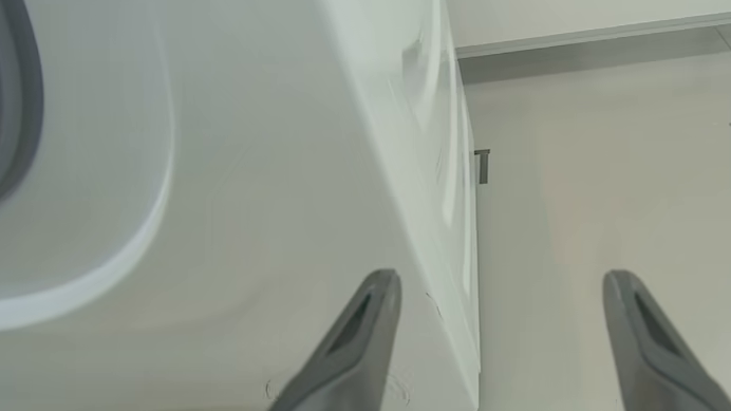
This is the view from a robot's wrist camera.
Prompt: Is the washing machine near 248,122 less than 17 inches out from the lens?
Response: Yes.

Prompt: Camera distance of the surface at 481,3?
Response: The camera depth at the surface at 481,3 is 30 inches.

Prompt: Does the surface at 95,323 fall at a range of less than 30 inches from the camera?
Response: Yes.

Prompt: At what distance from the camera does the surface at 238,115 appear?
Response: The camera's distance to the surface at 238,115 comes out to 9 inches.

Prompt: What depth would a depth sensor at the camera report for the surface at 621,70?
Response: The camera sees the surface at 621,70 at a depth of 31 inches.

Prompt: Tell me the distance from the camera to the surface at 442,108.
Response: In camera coordinates, the surface at 442,108 has a depth of 17 inches.

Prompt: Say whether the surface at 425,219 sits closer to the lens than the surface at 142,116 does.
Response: No.

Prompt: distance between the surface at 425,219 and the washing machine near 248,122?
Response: The 3D distance between the surface at 425,219 and the washing machine near 248,122 comes to 5 inches.

